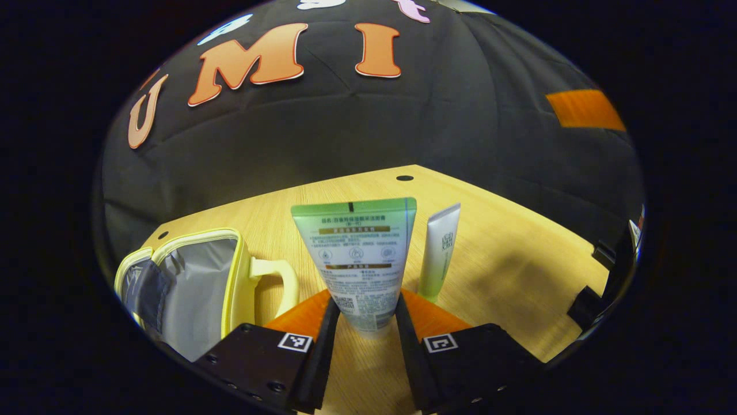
Question: depth of point column 329, row 86
I need it in cm. Return JSON.
Answer: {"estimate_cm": 43.7}

Question: Which has the larger distance to the camera, point column 384, row 142 or the green tube at column 360, row 260? Return JSON.
Answer: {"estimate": "point column 384, row 142"}

Question: Tell me how far into the scene point column 282, row 253 sits, measured from the camera. I need it in cm. Return JSON.
Answer: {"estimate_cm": 27.7}

